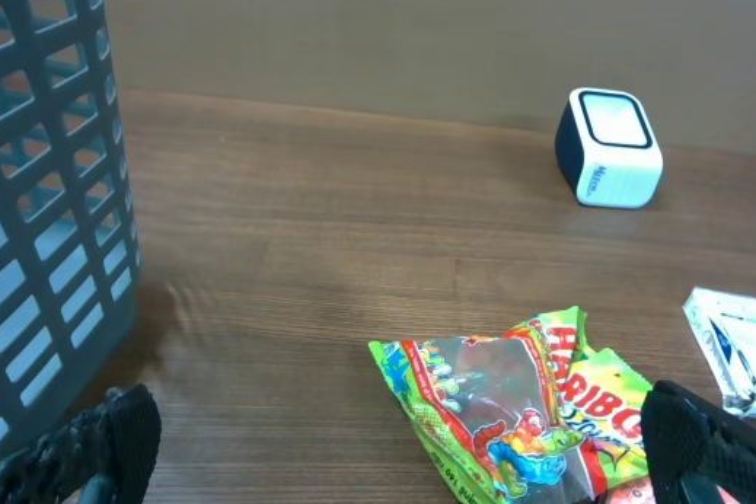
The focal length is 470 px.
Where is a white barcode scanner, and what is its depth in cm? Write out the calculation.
Position in the image: (608, 149)
Edge pixels: (555, 144), (660, 151)
Apparent span = sqrt((660 - 555)^2 + (151 - 144)^2) = 105 px
Physical span ≈ 11.1 cm
Depth = focal length * physical span / apparent span = 470 * 11.1 / 105 = 49.7 cm
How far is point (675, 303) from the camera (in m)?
0.408
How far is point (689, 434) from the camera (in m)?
0.077
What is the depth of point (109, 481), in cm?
8.1
